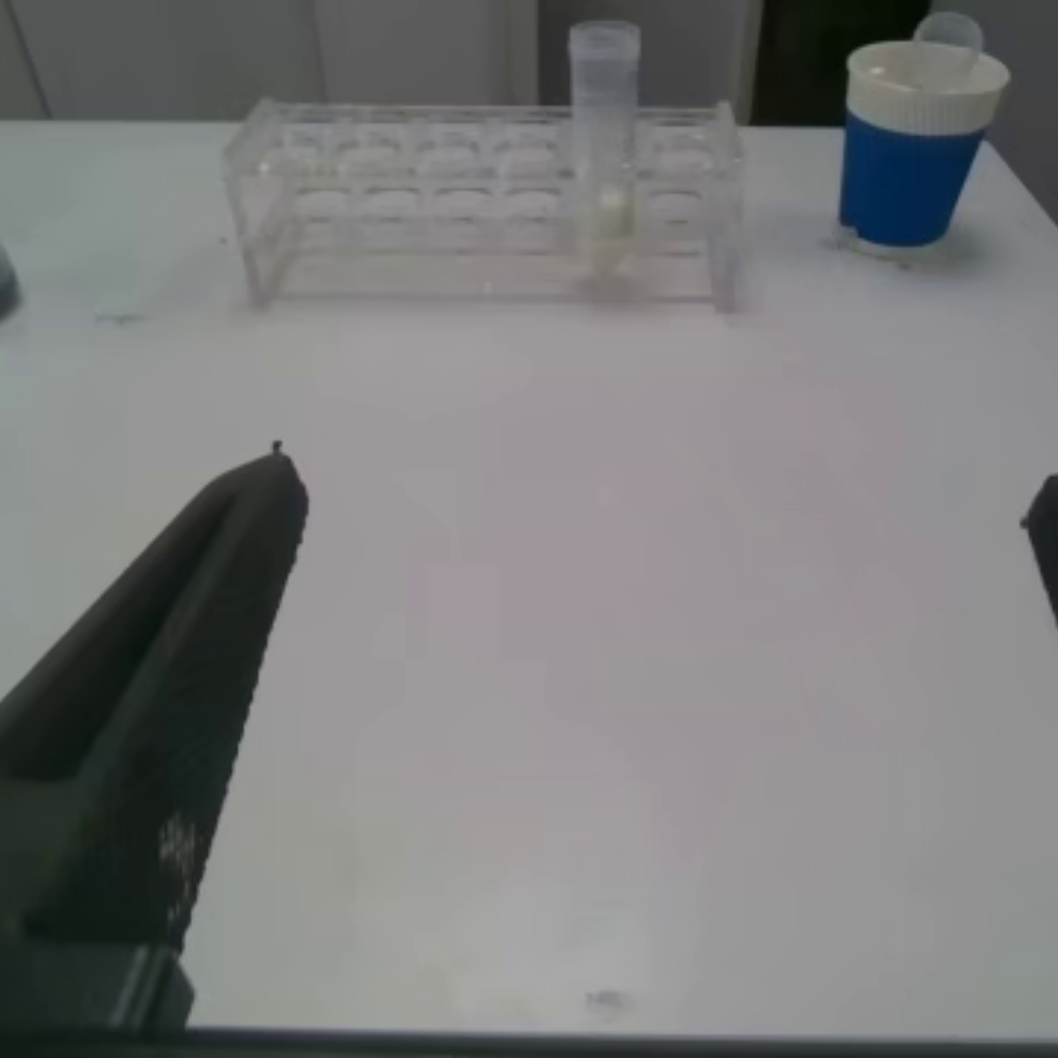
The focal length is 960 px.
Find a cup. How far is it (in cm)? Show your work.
Position in the image: (918, 127)
Endpoints: (843, 145), (975, 151)
Size in the image = √((975 − 843)² + (151 − 145)²) = 132 px
Physical size ≈ 6.5 cm
Depth = focal length × physical size ÷ size in the image = 960 × 6.5 ÷ 132 = 47.3 cm
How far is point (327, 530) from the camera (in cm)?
35.5
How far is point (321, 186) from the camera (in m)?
0.448
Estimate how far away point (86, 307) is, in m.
0.472
